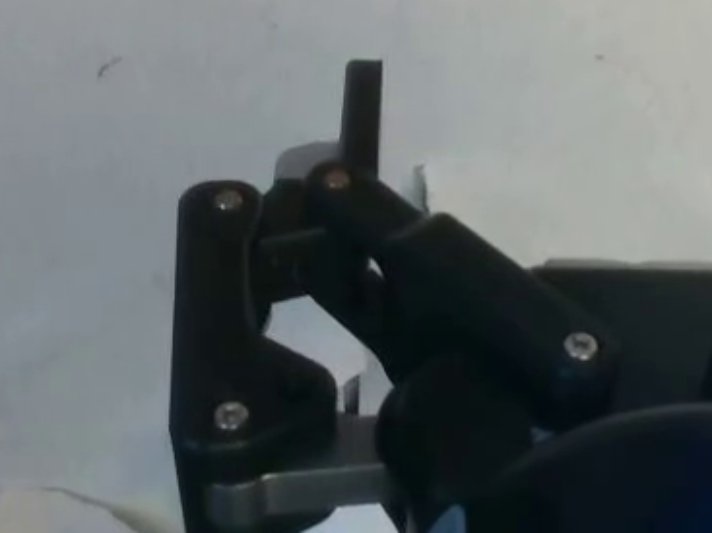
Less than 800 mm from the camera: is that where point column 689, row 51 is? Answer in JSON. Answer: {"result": true}
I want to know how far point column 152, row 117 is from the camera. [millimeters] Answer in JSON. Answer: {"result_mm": 572}
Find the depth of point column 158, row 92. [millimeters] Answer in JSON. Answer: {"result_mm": 563}
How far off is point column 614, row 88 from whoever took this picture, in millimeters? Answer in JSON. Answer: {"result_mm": 545}
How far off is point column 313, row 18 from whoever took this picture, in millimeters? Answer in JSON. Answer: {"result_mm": 533}
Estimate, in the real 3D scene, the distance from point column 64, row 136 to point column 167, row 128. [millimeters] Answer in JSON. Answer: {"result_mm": 50}
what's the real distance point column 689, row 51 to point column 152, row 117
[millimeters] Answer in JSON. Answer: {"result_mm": 254}
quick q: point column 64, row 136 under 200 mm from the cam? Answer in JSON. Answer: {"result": false}
